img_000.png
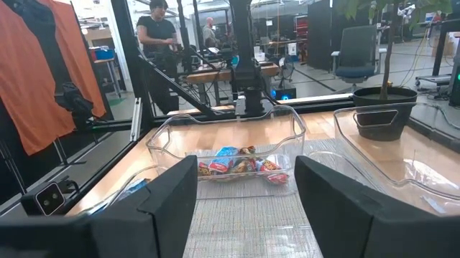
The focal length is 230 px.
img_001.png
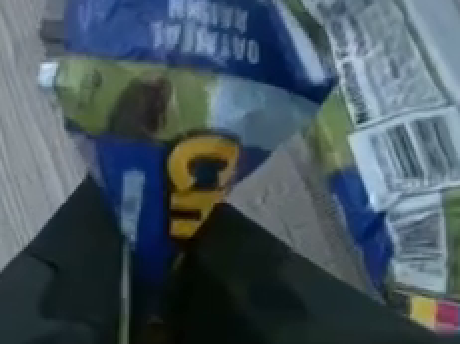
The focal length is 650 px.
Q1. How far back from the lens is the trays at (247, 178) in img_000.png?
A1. 0.42 m

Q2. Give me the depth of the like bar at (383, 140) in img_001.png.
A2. 0.16 m

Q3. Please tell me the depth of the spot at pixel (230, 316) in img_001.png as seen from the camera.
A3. 0.07 m

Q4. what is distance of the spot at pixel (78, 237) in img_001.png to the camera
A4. 0.08 m

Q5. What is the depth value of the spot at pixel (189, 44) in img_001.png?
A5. 0.08 m

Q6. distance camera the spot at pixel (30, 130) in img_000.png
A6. 2.28 m

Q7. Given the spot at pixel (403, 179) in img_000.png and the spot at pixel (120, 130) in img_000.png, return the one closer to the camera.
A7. the spot at pixel (403, 179) in img_000.png

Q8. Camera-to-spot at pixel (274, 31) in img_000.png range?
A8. 3.81 m

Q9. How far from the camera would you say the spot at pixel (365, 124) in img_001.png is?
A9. 0.16 m

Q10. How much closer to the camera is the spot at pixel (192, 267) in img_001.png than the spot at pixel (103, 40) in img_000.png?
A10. 3.74 m

